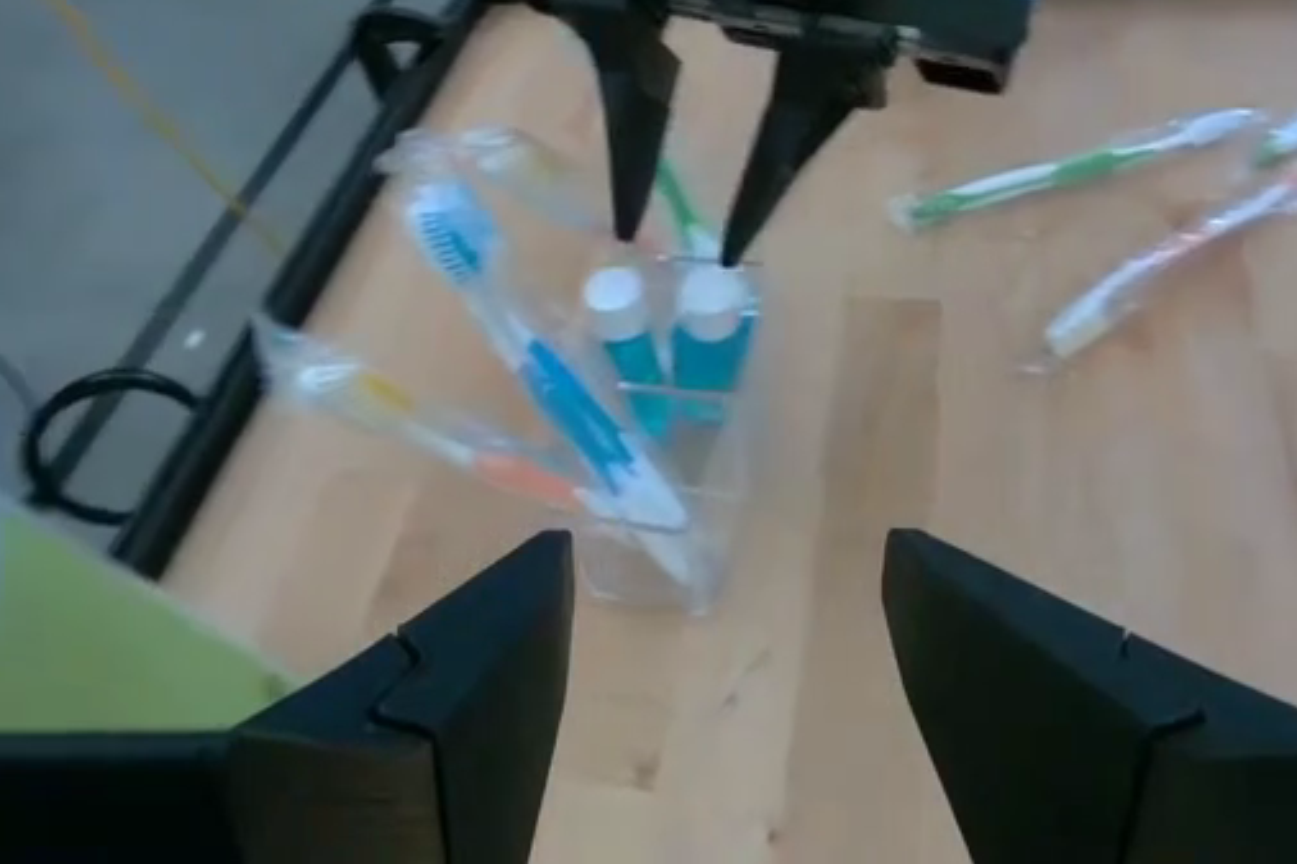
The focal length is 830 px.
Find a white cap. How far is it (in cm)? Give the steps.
Location: (616, 288)
Edges: (610, 267), (619, 338)
Size in the image = sqrt((619 - 610)**2 + (338 - 267)**2) = 72 px
True size ~ 2.9 cm
Distance from the camera = focal length * true size / size in the image = 830 * 2.9 / 72 = 33.4 cm
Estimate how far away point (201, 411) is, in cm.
42.1
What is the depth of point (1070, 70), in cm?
49.1
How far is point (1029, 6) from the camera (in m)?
0.224
